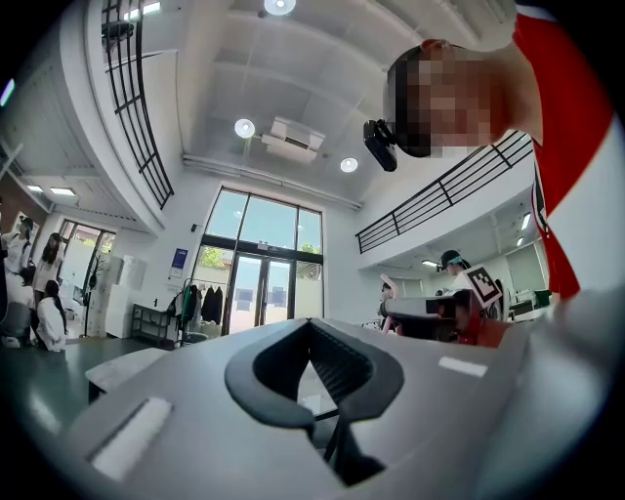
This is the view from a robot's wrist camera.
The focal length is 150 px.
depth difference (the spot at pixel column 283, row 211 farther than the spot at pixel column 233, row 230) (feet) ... 3.0
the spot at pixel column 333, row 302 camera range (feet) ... 12.5
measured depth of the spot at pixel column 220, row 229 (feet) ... 11.3
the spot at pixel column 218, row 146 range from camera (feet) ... 11.9
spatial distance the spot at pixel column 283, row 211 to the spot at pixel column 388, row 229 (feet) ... 10.4
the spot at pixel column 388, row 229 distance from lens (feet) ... 12.6
